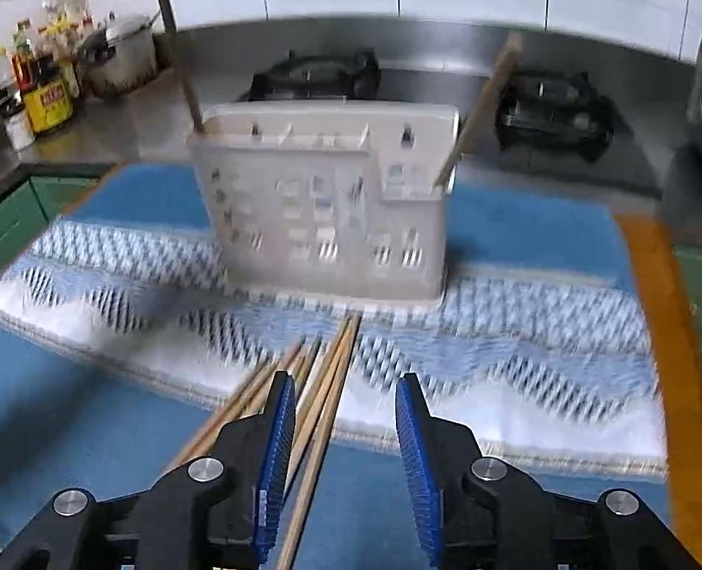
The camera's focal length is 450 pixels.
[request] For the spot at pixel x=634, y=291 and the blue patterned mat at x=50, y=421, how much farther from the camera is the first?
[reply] approximately 0.066 meters
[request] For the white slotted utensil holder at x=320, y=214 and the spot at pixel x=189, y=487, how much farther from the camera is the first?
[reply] approximately 0.242 meters
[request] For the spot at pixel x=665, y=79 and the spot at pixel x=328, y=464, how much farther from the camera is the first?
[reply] approximately 0.476 meters
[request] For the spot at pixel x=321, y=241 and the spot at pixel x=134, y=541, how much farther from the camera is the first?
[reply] approximately 0.268 meters
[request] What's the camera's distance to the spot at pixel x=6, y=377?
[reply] approximately 0.321 meters
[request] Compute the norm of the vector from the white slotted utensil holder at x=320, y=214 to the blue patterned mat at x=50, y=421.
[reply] approximately 0.271 meters
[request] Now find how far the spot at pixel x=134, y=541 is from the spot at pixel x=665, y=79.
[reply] approximately 1.120 meters
